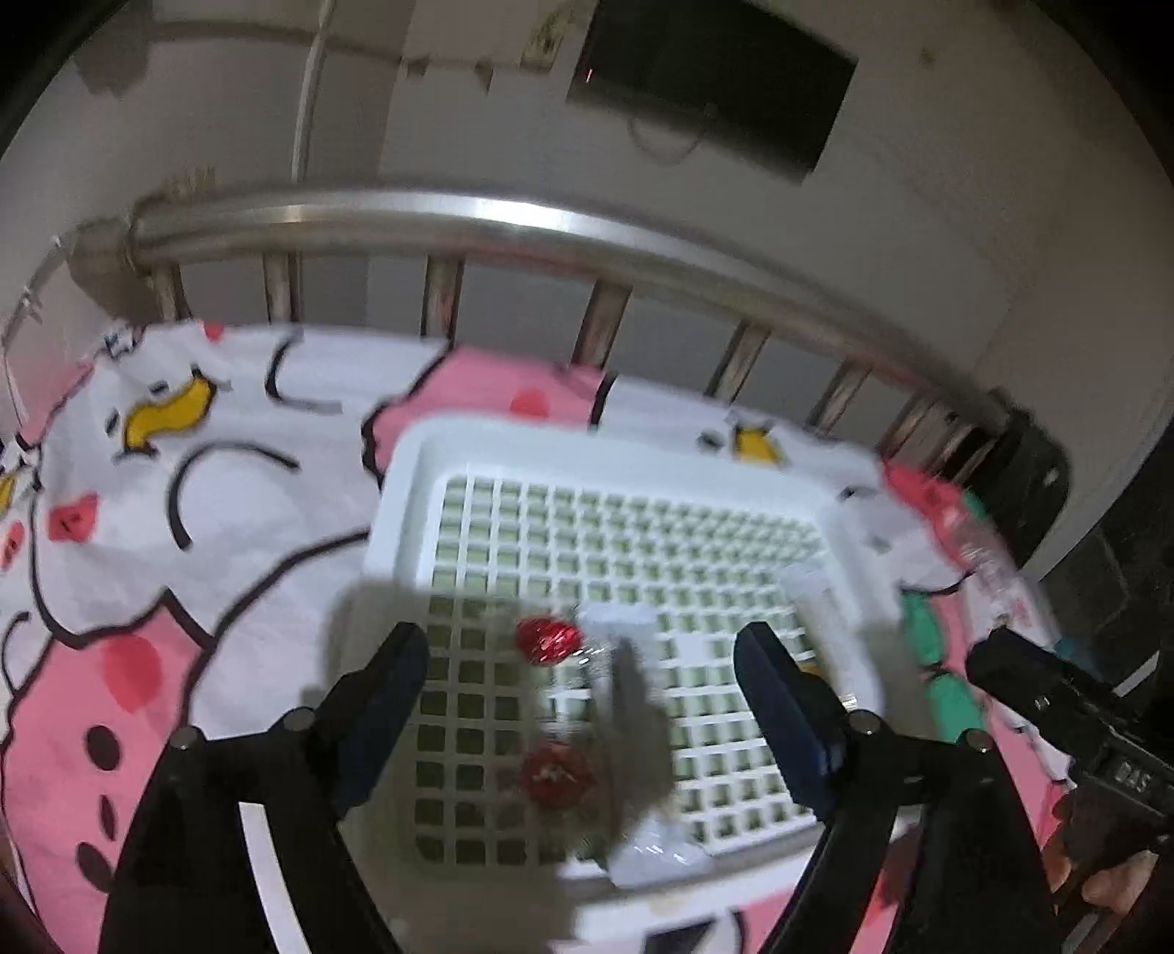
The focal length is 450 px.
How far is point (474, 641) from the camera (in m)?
0.192
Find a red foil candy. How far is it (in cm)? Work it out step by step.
Pixel: (544, 641)
Opposite edges: (516, 641), (582, 641)
Size in the image = 582 - 516 = 66 px
Real size ~ 2.8 cm
Depth = focal length * real size / size in the image = 450 * 2.8 / 66 = 19.1 cm
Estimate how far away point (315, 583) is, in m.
0.192
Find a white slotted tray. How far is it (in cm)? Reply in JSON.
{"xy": [499, 521], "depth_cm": 24.2}
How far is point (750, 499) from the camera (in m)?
0.305
